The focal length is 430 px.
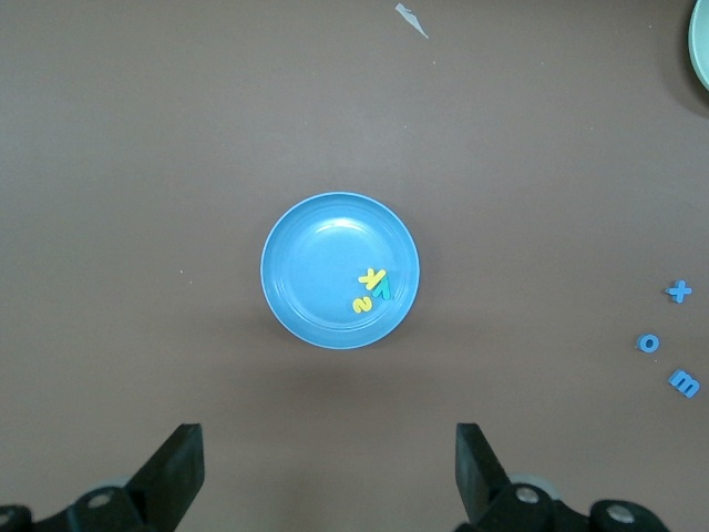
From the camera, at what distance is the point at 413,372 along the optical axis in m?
0.574

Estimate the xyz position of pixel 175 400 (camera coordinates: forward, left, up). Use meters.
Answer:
(0.578, 0.247, -0.176)

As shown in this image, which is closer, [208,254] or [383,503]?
[208,254]

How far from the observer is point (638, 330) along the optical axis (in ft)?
1.864

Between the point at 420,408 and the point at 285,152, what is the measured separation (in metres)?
0.381

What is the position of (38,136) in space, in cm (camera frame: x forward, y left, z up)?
(53.7, 40.4, 16.9)

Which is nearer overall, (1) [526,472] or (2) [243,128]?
(2) [243,128]

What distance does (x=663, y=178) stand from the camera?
54.5 centimetres

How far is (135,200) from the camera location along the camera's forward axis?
0.547 metres

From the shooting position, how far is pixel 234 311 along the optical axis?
0.564m

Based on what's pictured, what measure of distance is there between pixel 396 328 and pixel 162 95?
0.418m

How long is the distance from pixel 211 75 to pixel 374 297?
344 millimetres

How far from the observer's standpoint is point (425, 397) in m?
0.578

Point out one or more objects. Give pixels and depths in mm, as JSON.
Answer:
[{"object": "blue plate", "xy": [315, 254], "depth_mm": 549}]

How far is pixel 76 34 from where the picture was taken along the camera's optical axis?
523 millimetres

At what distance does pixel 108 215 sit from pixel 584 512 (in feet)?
2.504

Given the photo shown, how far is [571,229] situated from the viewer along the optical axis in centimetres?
55.3

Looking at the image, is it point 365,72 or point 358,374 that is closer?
point 365,72
